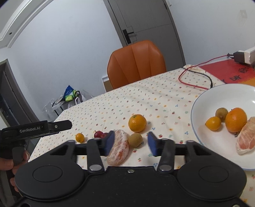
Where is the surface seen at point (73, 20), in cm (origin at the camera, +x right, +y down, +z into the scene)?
(-94.4, -139.3, 140.8)

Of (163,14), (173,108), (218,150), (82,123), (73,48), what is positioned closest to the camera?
(218,150)

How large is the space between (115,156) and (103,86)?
75.13 inches

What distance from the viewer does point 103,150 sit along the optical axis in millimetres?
91

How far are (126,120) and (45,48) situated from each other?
230.0cm

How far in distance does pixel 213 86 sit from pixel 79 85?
6.864ft

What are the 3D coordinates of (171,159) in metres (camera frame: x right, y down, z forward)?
(0.025, 0.033, 0.064)

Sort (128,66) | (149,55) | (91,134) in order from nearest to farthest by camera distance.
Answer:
(91,134), (149,55), (128,66)

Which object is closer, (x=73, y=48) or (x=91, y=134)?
(x=91, y=134)

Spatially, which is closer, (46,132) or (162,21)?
(46,132)

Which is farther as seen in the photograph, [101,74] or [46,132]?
[101,74]

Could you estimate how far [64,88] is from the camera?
201.6cm

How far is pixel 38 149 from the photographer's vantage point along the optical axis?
0.342m

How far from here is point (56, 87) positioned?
199.1cm

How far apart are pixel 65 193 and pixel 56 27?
2340mm

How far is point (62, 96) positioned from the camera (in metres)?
1.943

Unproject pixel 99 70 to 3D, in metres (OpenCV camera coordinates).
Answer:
(-0.536, -0.571, 1.878)

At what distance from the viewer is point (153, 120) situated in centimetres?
27.1

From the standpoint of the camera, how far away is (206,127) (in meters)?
0.178

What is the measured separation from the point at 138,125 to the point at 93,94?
197.1 centimetres

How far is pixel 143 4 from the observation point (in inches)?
51.98

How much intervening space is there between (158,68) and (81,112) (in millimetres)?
662

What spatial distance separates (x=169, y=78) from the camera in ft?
1.435
